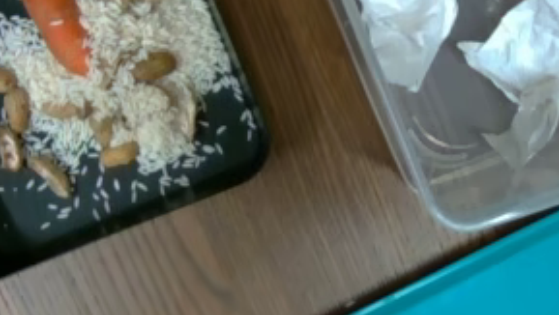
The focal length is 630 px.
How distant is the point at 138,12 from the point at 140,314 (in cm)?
17.2

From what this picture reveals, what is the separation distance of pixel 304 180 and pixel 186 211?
7.1 cm

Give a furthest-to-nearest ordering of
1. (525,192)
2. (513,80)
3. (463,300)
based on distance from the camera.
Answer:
1. (463,300)
2. (513,80)
3. (525,192)

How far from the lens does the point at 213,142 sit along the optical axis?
0.375 meters

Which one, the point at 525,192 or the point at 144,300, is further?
the point at 144,300

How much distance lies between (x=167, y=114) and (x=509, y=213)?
194mm

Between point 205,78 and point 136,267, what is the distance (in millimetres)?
118

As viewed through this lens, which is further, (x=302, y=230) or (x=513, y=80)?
(x=302, y=230)

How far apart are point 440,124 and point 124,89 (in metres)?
0.177

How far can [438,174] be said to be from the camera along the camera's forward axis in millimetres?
370

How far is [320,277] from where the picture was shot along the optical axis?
37.6 centimetres

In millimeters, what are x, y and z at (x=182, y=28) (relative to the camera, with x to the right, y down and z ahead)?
(-51, -70, 366)

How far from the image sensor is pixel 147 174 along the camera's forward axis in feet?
1.235

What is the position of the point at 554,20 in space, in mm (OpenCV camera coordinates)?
(145, -73, 322)

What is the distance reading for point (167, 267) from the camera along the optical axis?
0.381 meters

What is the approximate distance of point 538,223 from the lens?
1.168 ft

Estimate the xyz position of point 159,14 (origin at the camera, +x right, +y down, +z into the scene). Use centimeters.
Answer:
(-6.3, -7.7, 36.4)

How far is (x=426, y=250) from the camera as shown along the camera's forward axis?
37.2 centimetres

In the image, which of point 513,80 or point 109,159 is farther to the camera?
point 109,159

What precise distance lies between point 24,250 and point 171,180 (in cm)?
9.4

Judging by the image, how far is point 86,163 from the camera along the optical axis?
1.241ft

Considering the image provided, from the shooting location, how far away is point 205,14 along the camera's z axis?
1.206ft

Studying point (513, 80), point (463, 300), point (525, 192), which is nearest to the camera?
point (525, 192)
